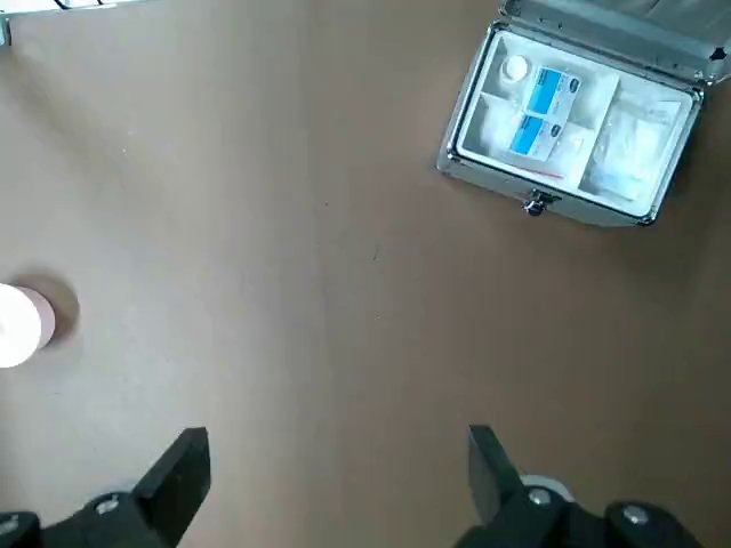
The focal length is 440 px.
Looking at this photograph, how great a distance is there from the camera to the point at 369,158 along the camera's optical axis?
2.007 feet

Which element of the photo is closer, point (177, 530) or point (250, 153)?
point (177, 530)

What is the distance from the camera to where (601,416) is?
630 millimetres

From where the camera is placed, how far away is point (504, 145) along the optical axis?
0.52 metres

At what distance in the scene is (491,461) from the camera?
114 mm

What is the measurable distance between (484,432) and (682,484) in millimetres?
705

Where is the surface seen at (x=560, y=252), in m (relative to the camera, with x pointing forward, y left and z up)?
(0.612, -0.268, 0.032)

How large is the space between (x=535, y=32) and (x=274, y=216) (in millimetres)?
395

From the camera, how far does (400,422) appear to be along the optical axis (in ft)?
2.12

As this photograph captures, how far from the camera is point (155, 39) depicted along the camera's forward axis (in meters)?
0.61

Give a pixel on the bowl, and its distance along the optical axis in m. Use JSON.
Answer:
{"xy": [23, 323], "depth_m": 0.619}

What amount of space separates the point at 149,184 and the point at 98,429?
0.38 meters

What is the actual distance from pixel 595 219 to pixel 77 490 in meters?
0.85

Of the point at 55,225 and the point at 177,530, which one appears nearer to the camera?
the point at 177,530

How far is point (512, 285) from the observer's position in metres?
0.62

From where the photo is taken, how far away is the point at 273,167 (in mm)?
618

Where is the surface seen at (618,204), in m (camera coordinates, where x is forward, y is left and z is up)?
(0.506, -0.290, 0.082)

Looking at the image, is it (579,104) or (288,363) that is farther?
(288,363)
